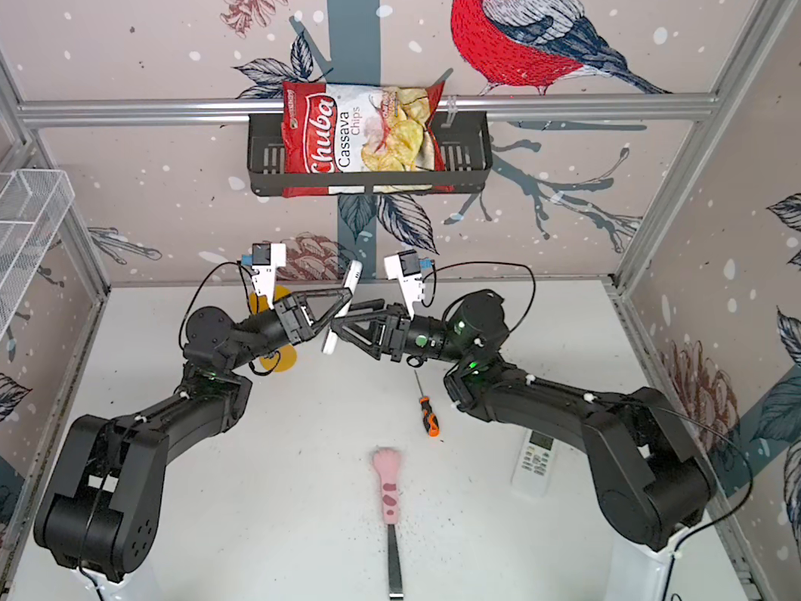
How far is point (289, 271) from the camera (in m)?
1.269
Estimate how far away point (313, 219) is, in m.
1.155
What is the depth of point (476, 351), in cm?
70.2
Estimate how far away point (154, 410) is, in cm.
58.7
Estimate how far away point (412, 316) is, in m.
0.742
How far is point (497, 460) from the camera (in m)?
0.948
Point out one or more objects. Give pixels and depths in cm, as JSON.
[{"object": "white battery cover", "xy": [371, 442], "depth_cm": 98.3}]
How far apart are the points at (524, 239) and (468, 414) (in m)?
0.596
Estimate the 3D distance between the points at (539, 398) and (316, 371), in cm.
52.4
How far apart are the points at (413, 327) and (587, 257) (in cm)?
67.3
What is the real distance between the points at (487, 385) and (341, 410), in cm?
38.4
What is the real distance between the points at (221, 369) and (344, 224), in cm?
57.6
